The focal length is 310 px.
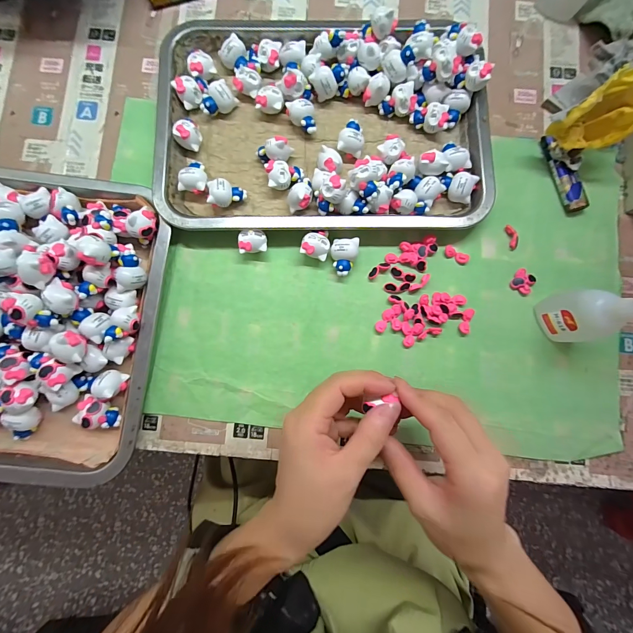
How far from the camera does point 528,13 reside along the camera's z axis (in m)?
0.33

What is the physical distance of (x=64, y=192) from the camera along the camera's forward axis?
275 mm

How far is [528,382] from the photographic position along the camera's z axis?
0.937 ft

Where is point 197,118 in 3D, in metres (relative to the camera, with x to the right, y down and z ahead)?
(-0.120, -0.199, 0.314)

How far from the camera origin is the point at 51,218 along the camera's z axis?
27.4 cm

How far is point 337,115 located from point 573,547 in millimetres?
1400

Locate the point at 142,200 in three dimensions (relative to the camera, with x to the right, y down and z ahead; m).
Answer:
(-0.158, -0.106, 0.282)

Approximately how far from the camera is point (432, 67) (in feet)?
0.93

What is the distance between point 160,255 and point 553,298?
1.149 feet

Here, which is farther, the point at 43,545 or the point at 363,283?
the point at 43,545

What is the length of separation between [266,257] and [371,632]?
0.31 m

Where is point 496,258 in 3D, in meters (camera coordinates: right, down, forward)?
(0.173, -0.056, 0.299)

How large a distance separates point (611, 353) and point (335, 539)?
0.32 meters

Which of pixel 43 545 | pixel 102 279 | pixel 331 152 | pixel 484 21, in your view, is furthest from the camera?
pixel 43 545

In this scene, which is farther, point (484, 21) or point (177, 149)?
point (484, 21)

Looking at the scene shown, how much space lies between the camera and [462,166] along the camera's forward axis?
0.954 ft

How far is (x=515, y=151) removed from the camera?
12.33 inches

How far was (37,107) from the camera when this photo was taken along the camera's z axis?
12.33 inches

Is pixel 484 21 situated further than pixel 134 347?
Yes

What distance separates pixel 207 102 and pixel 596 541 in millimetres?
1525

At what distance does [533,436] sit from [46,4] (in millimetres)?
644

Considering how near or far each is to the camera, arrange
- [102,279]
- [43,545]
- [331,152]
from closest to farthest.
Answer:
[102,279] → [331,152] → [43,545]

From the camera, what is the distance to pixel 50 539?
991mm
